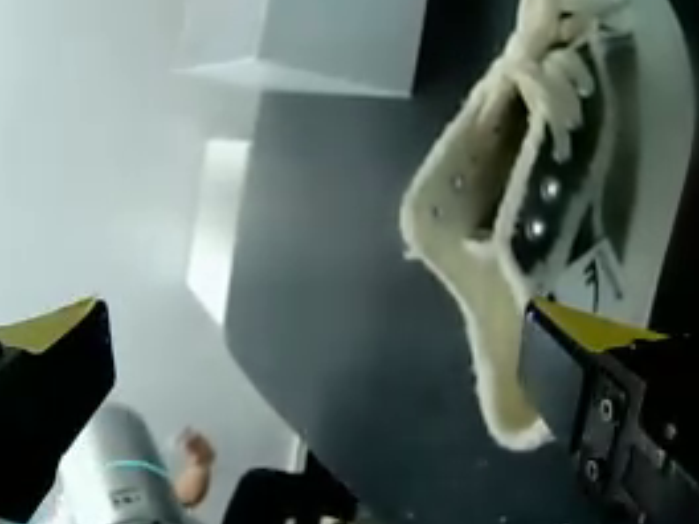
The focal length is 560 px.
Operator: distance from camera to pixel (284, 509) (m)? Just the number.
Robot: 1.522
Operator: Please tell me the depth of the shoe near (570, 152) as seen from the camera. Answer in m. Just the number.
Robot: 0.227
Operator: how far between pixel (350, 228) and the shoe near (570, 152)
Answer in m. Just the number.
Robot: 0.323
